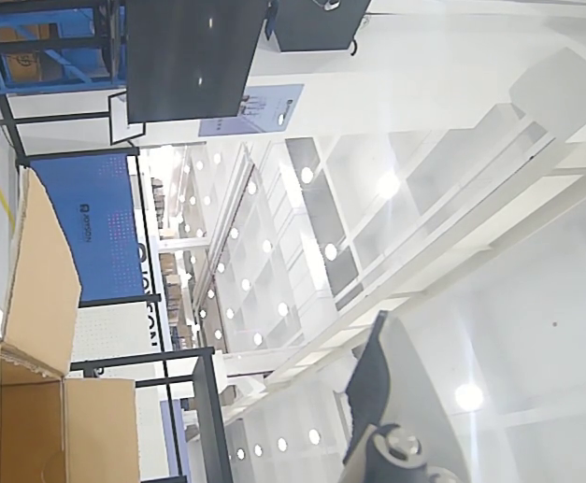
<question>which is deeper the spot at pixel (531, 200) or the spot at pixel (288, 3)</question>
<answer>the spot at pixel (531, 200)</answer>
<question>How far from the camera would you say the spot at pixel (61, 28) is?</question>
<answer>roughly 8 ft</answer>
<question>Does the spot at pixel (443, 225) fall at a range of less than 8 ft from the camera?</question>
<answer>no</answer>
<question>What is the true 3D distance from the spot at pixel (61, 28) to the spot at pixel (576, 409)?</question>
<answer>roughly 18 ft</answer>
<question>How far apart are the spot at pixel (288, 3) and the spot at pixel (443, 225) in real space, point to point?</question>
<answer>roughly 9 ft</answer>
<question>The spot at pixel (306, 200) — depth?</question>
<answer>roughly 20 ft</answer>
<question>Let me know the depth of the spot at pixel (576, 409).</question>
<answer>roughly 16 ft</answer>
